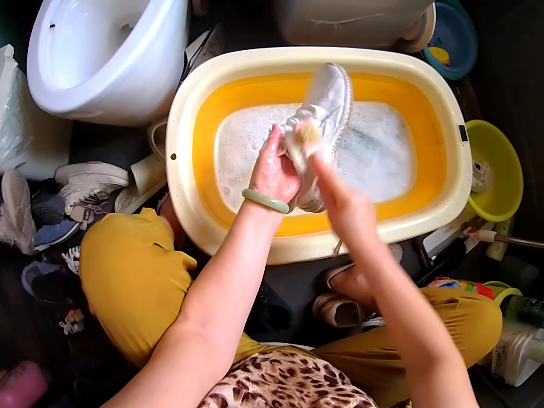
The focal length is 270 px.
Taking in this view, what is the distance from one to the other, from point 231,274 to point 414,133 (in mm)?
689

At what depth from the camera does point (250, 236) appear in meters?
0.368

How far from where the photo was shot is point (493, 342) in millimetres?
311

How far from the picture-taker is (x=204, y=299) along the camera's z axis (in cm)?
32.0

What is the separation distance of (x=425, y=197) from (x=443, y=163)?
0.117 metres

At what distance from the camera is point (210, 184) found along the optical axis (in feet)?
2.089

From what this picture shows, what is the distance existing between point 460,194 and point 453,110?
243 mm

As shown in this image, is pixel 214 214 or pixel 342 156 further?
pixel 342 156

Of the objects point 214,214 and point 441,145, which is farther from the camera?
point 441,145

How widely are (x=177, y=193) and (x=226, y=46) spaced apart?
507mm

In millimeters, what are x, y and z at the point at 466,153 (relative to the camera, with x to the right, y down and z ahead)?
(529, -134, 594)

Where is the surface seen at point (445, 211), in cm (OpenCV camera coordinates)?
(43.4, 2.7, 58.2)

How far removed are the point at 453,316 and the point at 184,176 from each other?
0.571m

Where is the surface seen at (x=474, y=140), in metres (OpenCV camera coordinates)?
(0.714, -0.221, 0.748)

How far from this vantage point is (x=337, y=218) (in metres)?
0.395

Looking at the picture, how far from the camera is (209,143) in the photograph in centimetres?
66.2

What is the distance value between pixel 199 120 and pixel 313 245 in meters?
0.381

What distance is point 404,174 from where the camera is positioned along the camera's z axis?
0.739 m

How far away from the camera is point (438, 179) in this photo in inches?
26.35

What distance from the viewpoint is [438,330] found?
28.8 cm
